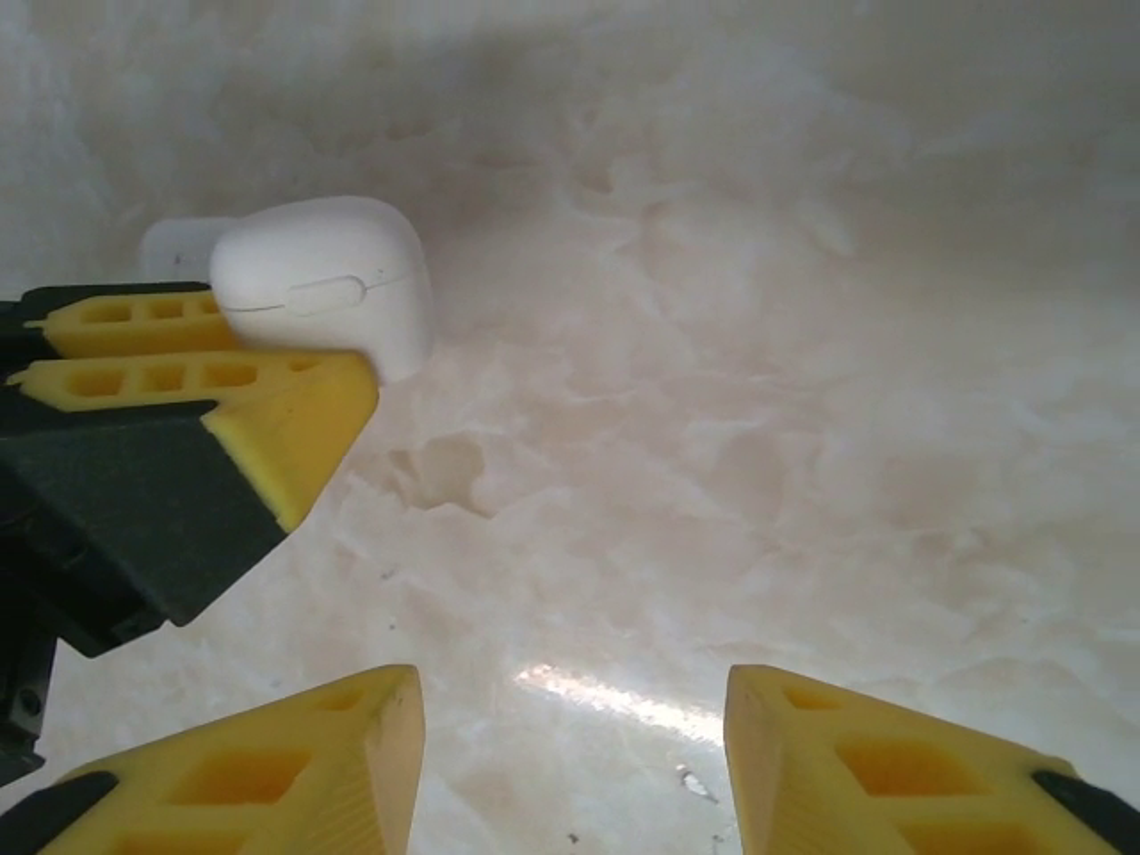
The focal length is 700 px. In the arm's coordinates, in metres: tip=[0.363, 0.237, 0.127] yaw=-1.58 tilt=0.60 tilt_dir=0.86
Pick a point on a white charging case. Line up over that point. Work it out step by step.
White charging case: pixel (323, 275)
Spot straight below the gripper: (763, 532)
Error right in the image: about -0.073 m
Error up in the image: about 0.064 m
Image right, in the arm's axes = (cos(yaw), sin(yaw)) = (cos(-1.58), sin(-1.58)) = (-0.009, -1.000)
Image up, in the arm's axes = (-sin(yaw), cos(yaw)) = (1.000, -0.009)
Move = error right * image right + error up * image up = -0.073 * (-0.009, -1.000) + 0.064 * (1.000, -0.009) = (0.065, 0.072) m
Target = tip + move = (0.363, 0.237) + (0.065, 0.072) = (0.428, 0.309) m
Length of the move = sqrt(0.065^2 + 0.072^2) = 0.097 m
Lined up already (within 0.02 m)? 0.097 >= 0.02, so no
